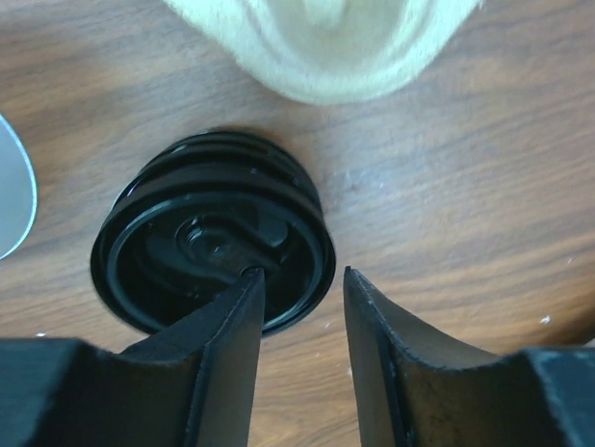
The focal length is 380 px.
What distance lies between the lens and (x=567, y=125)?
0.624ft

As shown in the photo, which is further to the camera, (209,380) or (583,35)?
(583,35)

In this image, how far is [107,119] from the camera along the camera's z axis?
0.182 metres

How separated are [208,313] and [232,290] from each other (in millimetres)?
20

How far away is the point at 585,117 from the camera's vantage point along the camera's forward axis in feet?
0.620

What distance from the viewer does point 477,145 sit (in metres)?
0.193

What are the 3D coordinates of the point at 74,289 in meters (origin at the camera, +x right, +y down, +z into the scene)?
(-0.127, 0.038, 0.217)

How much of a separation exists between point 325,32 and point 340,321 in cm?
16.1

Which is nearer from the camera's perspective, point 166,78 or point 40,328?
point 166,78

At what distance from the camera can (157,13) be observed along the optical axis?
0.166 m

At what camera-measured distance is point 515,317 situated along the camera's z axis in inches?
9.25

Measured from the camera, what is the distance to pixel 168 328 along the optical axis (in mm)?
88

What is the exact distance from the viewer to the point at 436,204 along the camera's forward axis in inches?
8.04

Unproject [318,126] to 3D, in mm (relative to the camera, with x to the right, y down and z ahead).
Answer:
(10, -47, 187)

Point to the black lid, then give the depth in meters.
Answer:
[214,244], 0.151 meters

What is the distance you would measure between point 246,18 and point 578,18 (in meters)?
0.164

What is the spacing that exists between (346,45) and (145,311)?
123mm

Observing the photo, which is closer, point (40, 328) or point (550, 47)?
point (550, 47)
